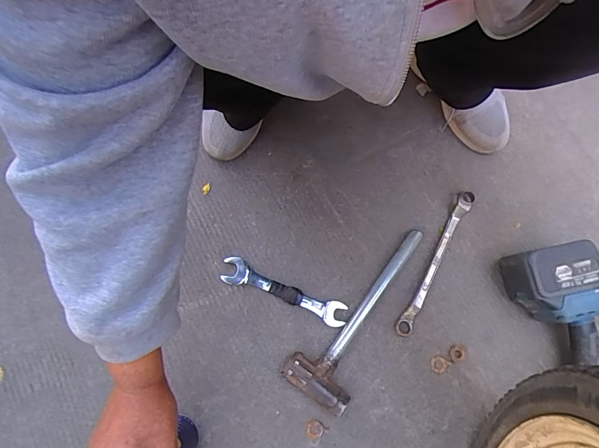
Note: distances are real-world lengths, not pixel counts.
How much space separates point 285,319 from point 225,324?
90 mm

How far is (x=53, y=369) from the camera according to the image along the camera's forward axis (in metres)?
0.542

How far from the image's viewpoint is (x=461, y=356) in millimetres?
545

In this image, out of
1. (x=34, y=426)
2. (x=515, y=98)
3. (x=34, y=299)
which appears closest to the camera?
(x=34, y=426)

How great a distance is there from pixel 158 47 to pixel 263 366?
1.489 ft

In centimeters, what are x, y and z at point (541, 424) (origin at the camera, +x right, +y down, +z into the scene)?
(24.9, 20.7, 38.6)

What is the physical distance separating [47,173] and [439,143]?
1.900ft

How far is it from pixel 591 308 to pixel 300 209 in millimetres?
430

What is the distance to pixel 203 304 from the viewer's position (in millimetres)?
573

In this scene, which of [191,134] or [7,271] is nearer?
[191,134]

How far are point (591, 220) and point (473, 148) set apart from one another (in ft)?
0.722

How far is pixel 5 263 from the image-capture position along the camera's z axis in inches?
23.38

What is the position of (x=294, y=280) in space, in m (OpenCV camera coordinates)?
(-0.007, 0.088, 0.582)

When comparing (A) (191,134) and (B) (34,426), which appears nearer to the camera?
(A) (191,134)

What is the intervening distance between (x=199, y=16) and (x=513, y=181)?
23.78 inches

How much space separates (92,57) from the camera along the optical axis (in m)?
0.198

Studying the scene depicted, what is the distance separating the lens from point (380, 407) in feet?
1.752

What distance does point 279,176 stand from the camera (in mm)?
626

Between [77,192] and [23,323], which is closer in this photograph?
[77,192]

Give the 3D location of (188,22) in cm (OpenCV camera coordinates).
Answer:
(-5.4, -9.9, 18.3)

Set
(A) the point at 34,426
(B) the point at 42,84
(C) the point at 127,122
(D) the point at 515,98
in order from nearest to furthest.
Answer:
(B) the point at 42,84 < (C) the point at 127,122 < (A) the point at 34,426 < (D) the point at 515,98

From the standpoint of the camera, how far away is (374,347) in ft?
1.822

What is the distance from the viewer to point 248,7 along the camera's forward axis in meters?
0.184
